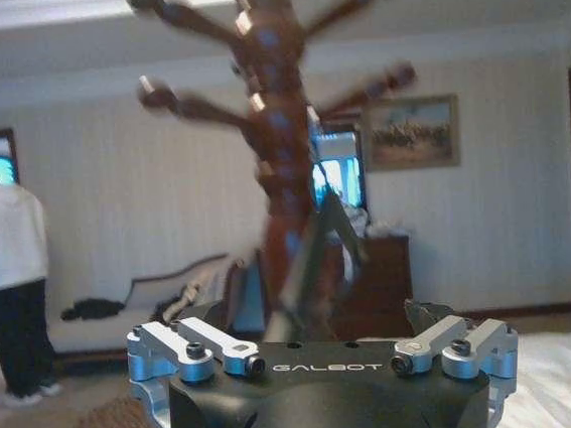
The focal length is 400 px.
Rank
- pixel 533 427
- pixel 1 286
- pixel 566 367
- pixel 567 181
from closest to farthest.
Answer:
1. pixel 533 427
2. pixel 566 367
3. pixel 1 286
4. pixel 567 181

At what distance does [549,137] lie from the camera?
3377mm

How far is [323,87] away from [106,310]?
269.8 cm

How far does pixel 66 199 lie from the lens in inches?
142.34

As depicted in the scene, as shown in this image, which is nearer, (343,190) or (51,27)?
(51,27)

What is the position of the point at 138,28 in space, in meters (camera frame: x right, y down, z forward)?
(-1.018, -1.285, 2.762)

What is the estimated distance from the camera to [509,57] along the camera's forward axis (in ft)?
11.021

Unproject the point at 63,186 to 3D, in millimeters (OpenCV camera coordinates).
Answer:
(-2003, -246, 3612)

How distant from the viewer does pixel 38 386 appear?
2.770m

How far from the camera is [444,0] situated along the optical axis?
272.6cm

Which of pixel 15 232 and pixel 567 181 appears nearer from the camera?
pixel 15 232

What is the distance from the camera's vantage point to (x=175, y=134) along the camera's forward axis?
3.536 meters

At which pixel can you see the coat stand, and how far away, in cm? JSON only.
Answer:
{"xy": [277, 160], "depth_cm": 44.3}

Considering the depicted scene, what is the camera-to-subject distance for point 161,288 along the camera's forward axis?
3.482 metres

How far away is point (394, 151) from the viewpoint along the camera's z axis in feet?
11.290

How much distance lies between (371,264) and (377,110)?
135.3 cm

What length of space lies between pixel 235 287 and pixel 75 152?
79.04 inches

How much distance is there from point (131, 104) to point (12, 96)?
1.096m
